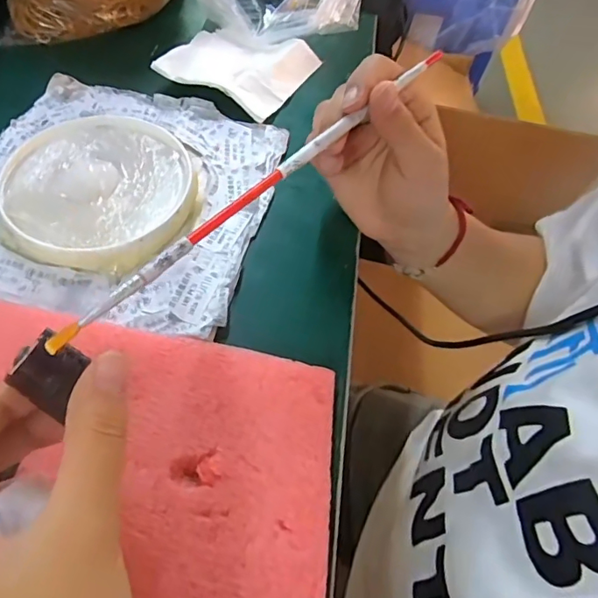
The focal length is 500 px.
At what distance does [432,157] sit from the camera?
26.4 centimetres

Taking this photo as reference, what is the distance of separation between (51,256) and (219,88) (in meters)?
0.180

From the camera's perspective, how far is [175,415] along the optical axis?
0.778ft

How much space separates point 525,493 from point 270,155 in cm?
24.1

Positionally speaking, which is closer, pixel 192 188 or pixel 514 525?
pixel 514 525

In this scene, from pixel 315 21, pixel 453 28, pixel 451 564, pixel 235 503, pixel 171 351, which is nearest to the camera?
pixel 235 503

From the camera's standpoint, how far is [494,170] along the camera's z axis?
84.5 cm

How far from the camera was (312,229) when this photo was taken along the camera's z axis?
0.317 meters

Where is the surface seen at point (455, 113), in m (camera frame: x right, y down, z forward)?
(0.242, -0.298, 0.776)

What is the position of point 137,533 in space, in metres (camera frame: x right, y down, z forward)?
(-0.067, 0.091, 0.213)

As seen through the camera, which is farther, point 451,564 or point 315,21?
point 315,21

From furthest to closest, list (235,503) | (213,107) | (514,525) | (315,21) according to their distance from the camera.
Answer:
(315,21) → (213,107) → (514,525) → (235,503)

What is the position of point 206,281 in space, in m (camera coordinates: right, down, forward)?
(-0.055, -0.012, 0.286)

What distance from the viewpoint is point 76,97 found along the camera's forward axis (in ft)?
1.145

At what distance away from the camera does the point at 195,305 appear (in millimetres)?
276

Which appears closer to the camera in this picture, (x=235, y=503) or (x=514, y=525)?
(x=235, y=503)

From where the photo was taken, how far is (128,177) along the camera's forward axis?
0.996 feet

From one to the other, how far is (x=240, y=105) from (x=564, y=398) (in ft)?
0.884

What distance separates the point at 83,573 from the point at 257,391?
0.376 feet

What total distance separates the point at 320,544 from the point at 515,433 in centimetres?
11.5

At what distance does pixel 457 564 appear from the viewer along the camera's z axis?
0.301 m

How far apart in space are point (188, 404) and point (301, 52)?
0.315 metres

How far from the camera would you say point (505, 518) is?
0.280 m
